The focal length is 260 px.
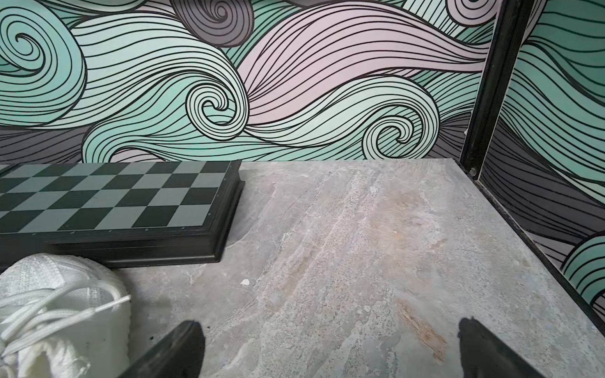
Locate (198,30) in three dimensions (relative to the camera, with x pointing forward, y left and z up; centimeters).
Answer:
(43.4, 16.6, 23.9)

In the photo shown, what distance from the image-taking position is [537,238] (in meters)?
0.322

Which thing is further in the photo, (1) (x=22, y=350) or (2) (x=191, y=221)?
(2) (x=191, y=221)

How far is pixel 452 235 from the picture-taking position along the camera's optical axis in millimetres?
306

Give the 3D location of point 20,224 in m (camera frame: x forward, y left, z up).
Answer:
(0.301, 0.292, -0.034)

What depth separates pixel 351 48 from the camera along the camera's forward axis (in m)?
0.429

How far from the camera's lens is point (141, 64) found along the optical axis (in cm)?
46.3

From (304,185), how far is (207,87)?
9.70 inches

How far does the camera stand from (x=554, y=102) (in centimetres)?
30.0

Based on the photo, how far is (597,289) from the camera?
9.82 inches

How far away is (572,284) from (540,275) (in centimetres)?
6.0

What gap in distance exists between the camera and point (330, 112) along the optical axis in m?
0.482

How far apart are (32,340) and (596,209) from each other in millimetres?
482

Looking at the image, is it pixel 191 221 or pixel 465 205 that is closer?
pixel 191 221

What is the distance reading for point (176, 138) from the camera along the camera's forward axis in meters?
0.522

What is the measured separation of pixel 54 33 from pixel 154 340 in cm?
49.1

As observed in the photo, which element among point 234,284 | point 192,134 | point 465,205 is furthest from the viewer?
point 192,134

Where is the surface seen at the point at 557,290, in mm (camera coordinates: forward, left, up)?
(245, -257, -96)

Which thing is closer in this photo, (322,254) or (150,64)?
(322,254)

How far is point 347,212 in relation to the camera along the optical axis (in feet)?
1.137

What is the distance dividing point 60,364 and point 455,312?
0.963ft

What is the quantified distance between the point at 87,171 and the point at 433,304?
46.2 cm

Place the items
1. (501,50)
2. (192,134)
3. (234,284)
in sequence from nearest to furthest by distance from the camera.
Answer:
(234,284)
(501,50)
(192,134)
